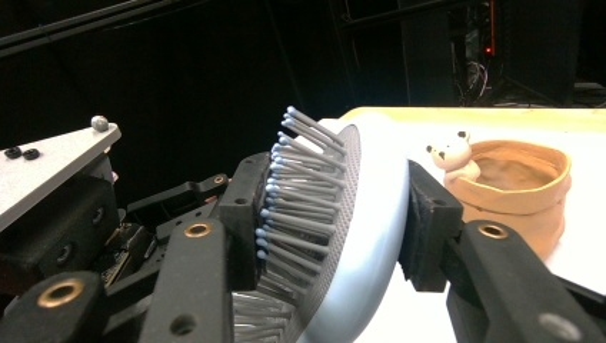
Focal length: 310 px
Q1. How far would I have to move to get from the surface at (15, 66) to the surface at (263, 236) in a straight line?
A1. 1.087 metres

Q2. How far would I have to move to get from the surface at (206, 97) to the surface at (566, 255) in a straight line?
A2. 1.115 metres

Q3. How far would I have to move to get from the surface at (290, 23) to the surface at (186, 250) in a straight line?
A3. 1.408 metres

Q4. Which lies at the greater depth: the surface at (263, 236) or the surface at (15, 66)?
A4. the surface at (15, 66)

Q5. Estimate how far from the lens the surface at (566, 255) is.
A5. 0.230 metres

Q6. Range to the surface at (206, 162)?
A6. 1.190 metres

Q7. How far from the camera would you say the surface at (290, 23) is?
A7. 1.315 metres

